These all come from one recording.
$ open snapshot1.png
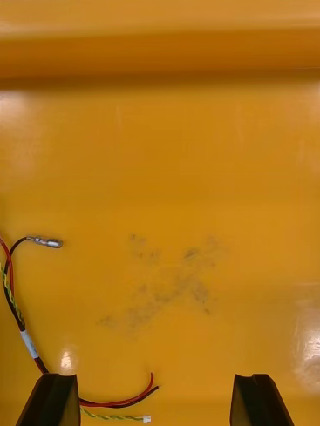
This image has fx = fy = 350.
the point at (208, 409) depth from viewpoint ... 24.9 cm
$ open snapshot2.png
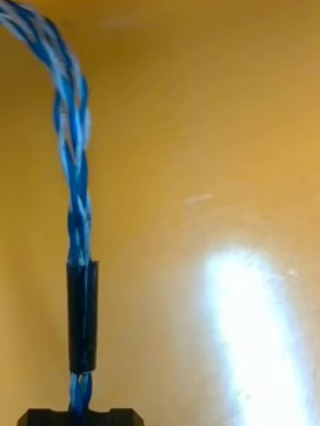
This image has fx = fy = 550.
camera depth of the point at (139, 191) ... 14.6 cm
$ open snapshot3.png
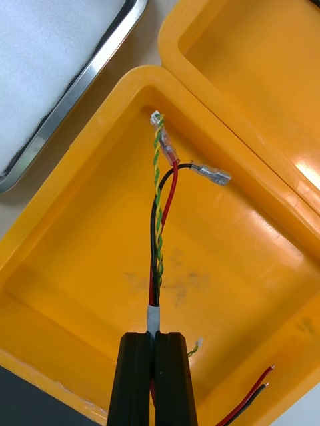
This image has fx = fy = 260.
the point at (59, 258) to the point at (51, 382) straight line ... 12.5 cm
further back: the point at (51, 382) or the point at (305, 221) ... The point at (51, 382)
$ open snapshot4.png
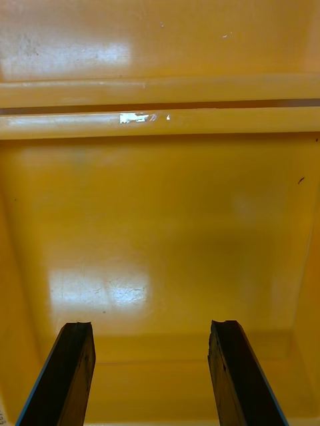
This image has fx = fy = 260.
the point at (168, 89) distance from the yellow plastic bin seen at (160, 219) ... 12.7 cm
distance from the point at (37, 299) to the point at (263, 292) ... 24.5 cm
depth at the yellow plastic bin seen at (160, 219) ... 25.3 cm
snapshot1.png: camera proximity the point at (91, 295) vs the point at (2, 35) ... The point at (2, 35)
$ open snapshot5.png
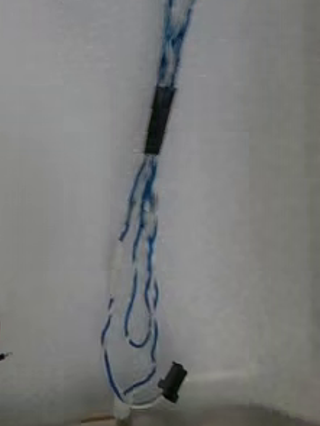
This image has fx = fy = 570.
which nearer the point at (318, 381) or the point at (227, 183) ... The point at (227, 183)
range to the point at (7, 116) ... 15.8 cm
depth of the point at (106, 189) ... 17.1 cm
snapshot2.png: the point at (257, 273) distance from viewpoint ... 15.9 cm
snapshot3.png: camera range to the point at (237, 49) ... 25.1 cm
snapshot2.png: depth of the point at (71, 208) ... 14.4 cm
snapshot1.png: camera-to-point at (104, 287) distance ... 22.6 cm
